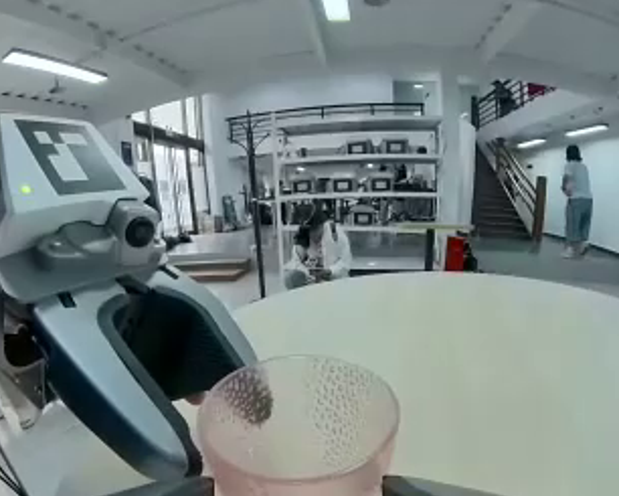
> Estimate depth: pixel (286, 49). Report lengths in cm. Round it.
Estimated at 378 centimeters.
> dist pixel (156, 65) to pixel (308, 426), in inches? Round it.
Approximately 182 inches.
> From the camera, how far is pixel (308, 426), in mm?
About 113 millimeters from the camera.
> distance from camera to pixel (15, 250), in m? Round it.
It's 0.11 meters away.
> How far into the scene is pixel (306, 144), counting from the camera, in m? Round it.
Roughly 4.05 meters from the viewpoint.
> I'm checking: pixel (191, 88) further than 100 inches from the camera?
yep
